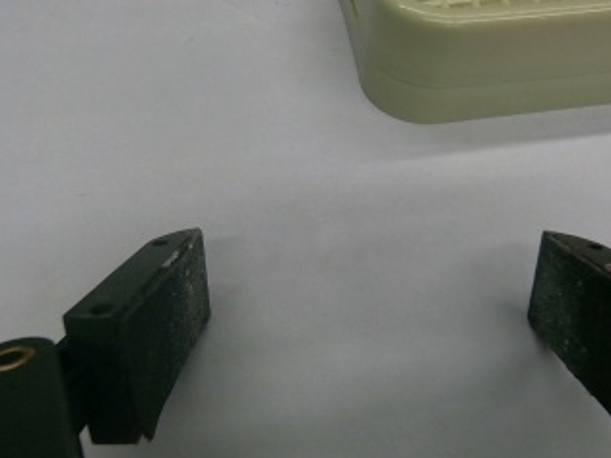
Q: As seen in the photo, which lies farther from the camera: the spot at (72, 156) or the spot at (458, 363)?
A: The spot at (72, 156).
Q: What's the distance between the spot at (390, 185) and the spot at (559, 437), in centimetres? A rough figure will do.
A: 7 centimeters.
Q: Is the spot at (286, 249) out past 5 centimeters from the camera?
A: Yes.
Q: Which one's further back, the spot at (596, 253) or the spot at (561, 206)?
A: The spot at (561, 206).
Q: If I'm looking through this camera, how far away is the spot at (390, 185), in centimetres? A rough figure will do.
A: 12 centimeters.
